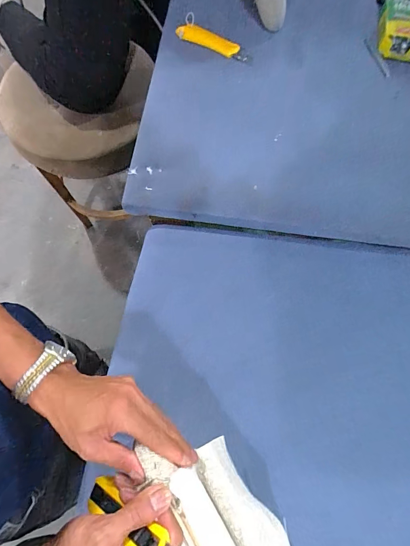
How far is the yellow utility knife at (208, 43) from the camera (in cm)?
65.7
